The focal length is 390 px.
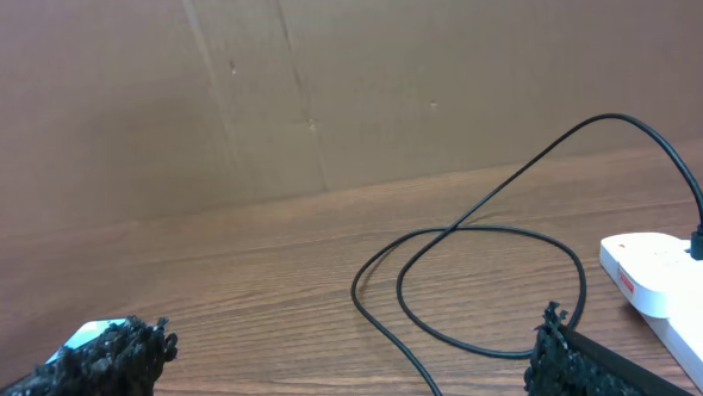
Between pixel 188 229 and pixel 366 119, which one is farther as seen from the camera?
pixel 188 229

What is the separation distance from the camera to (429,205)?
1.764 ft

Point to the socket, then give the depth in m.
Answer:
[677, 284], 0.255 m

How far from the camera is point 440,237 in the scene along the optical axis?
0.458 metres

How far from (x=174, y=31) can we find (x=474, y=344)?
596 millimetres

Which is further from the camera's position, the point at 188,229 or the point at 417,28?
the point at 188,229

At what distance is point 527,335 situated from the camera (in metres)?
0.309

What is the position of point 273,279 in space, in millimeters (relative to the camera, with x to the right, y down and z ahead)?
(-93, 98, 462)

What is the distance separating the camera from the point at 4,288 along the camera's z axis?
610 millimetres

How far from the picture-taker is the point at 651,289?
260mm

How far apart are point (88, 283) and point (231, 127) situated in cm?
31.7

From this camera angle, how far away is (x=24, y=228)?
0.806 m

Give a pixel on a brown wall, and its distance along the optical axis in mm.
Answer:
(329, 81), 590 mm

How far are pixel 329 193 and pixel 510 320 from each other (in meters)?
0.389

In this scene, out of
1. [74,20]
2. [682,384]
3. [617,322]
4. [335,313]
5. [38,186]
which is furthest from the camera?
[38,186]

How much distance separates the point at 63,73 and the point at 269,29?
37.4 cm

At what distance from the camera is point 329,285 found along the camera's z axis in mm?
425

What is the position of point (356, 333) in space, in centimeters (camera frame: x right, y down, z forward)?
(0.5, 12.4, 35.3)

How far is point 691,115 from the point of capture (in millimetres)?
539
